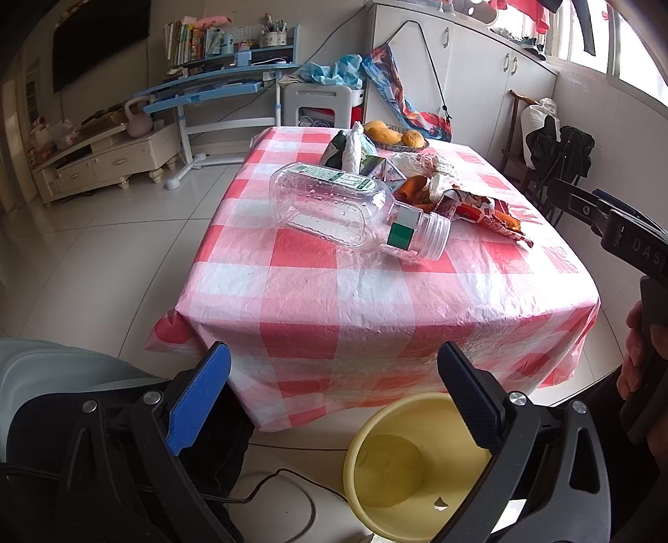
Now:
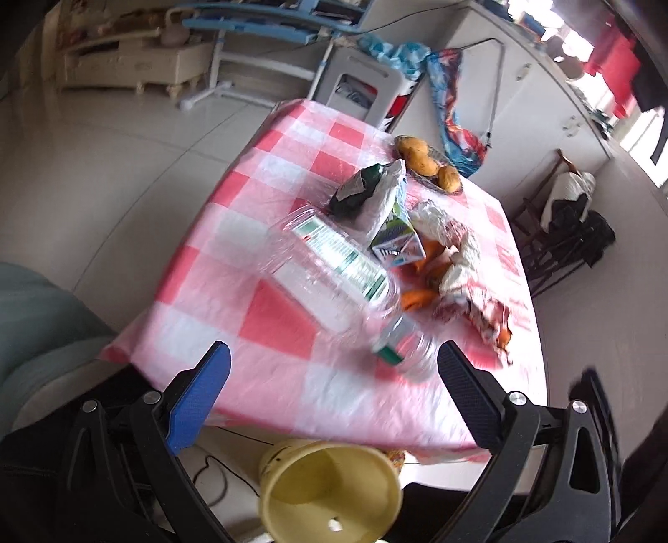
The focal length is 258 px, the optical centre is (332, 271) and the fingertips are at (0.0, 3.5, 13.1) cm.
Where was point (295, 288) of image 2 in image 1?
[308, 223]
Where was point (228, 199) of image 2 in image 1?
[236, 194]
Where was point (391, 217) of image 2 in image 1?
[364, 157]
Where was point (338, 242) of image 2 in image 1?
[325, 170]
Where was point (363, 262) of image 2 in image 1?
[348, 176]
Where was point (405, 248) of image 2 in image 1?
[386, 177]
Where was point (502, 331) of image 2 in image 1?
[506, 217]
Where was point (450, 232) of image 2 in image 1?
[421, 160]
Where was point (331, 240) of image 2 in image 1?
[320, 170]
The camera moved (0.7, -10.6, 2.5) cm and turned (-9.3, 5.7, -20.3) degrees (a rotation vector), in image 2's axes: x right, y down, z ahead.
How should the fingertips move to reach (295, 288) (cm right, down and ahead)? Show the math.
Match in image 1: (308, 223)
Lens distortion: small
Corrected for the turn = (308, 223) rotated by (9.3, -5.7, 20.3) degrees = (308, 168)
Shift in y = 168 − 288 = -120 px
Pixels from centre = 168 − 271 = -103 px
Depth = (focal length × move down − pixels from centre × move ahead) / shift = (258 × (-10.6) − (-103) × 2.5) / (-120) = (-2734.8 − (-257.5)) / (-120) = -2477.3 / (-120) = 20.6 cm
Right of the camera = (x − centre x) × depth / focal length = (295 − 332) × 20.6 / 258 = -3.0 cm
Down from the camera = (y − centre y) × depth / focal length = (288 − 271) × 20.6 / 258 = 1.4 cm
From the fingertips = (right, down, depth) − fingertips = (-3.0, 1.4, 20.6) − (0.0, 3.5, 13.1) = (-3.0, -2.1, 7.5) cm
Between the fingers? no
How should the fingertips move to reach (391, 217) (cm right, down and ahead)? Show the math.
Match in image 1: (364, 157)
Lens distortion: too large to triangulate
Depth ≈ 22.7 cm
Right of the camera ≈ 5.4 cm
Down from the camera ≈ -4.9 cm
From the fingertips = (right, down, depth) − fingertips = (5.4, -4.9, 22.7) − (0.0, 3.5, 13.1) = (5.4, -8.4, 9.6) cm
Between the fingers? no
